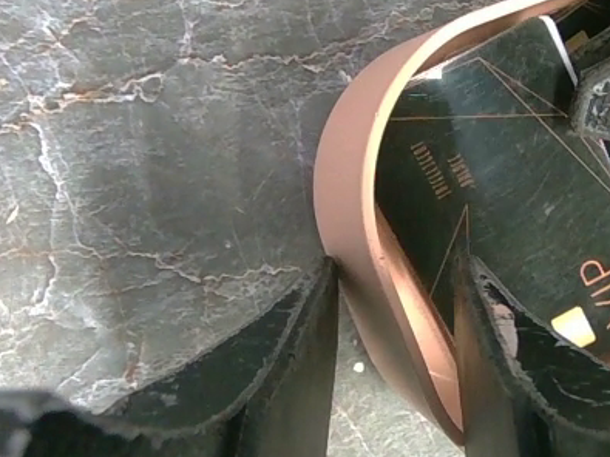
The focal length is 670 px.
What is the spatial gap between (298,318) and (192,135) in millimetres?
64

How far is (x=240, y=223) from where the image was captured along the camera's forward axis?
158mm

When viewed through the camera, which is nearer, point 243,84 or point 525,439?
point 525,439

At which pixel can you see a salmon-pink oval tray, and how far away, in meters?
[352, 164], 0.124 meters

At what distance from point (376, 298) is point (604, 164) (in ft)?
0.238

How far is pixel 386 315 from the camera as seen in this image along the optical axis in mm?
127

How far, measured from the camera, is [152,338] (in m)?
0.155

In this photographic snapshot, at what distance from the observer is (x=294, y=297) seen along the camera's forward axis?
11.7 centimetres

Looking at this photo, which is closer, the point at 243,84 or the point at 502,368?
the point at 502,368

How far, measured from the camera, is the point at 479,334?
0.320ft

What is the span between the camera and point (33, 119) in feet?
0.476

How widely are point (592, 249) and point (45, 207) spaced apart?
0.127m

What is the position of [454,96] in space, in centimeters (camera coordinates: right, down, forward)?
(3.5, -3.1, 15.1)

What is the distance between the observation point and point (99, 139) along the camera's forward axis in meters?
0.149

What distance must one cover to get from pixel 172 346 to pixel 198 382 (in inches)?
2.91

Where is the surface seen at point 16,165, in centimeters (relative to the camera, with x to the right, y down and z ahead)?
(-5.8, -1.3, 14.5)

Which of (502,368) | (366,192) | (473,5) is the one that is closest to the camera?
(502,368)

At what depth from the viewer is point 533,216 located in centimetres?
15.9
